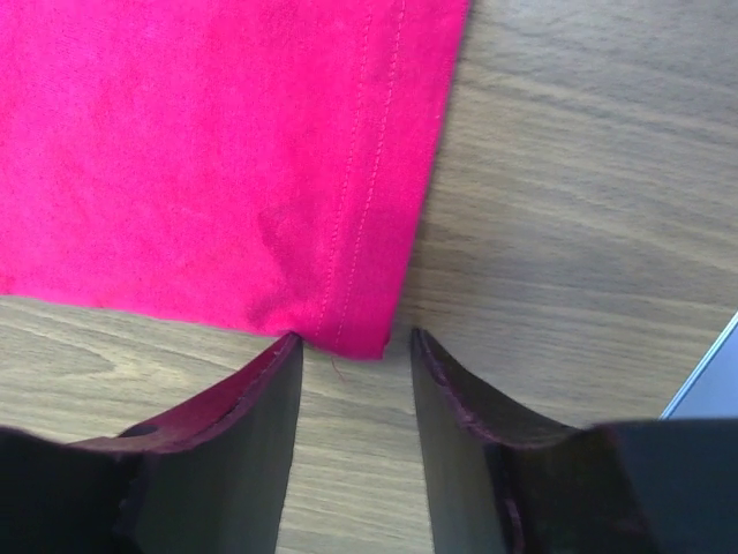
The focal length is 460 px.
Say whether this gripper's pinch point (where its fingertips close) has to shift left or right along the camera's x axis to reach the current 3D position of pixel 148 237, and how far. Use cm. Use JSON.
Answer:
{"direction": "left", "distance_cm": 6.3}

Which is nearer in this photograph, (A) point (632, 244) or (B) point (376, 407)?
(A) point (632, 244)

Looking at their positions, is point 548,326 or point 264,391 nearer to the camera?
point 264,391

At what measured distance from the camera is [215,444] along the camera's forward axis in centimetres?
6.5

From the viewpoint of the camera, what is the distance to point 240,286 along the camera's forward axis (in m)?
0.146

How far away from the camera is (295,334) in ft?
0.487

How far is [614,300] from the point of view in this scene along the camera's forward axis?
0.450ft

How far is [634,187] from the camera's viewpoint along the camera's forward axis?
12.0cm

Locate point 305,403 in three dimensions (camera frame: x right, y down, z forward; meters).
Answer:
(-0.025, 0.046, 0.170)

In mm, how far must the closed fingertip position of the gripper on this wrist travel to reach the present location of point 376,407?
34

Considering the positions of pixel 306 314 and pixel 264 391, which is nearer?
pixel 264 391

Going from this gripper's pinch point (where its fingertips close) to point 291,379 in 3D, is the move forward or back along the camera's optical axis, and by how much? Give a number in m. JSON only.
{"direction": "back", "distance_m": 0.029}

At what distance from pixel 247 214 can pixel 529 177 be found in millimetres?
80

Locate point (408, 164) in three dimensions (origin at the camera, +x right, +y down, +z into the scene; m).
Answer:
(0.010, -0.031, 0.122)

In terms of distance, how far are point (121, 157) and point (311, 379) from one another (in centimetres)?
9.3

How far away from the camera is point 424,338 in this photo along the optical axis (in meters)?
0.133

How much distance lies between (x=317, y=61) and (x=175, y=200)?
0.058 m

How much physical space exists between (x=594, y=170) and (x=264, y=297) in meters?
0.103

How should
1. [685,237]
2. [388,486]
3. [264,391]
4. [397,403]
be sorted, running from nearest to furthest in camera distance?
[264,391]
[685,237]
[397,403]
[388,486]

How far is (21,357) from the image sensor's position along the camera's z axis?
0.562 ft

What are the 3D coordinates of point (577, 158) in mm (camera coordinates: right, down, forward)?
(53, -31, 117)

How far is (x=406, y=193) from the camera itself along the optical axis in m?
0.126

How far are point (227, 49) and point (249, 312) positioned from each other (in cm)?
7.8

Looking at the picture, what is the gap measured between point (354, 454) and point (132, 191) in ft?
0.409

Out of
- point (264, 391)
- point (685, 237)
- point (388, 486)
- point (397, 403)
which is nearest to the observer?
point (264, 391)

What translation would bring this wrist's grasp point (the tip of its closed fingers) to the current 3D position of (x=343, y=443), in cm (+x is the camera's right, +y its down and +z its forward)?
(-0.6, 4.5, 3.0)

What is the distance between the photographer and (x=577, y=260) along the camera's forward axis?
0.131 m
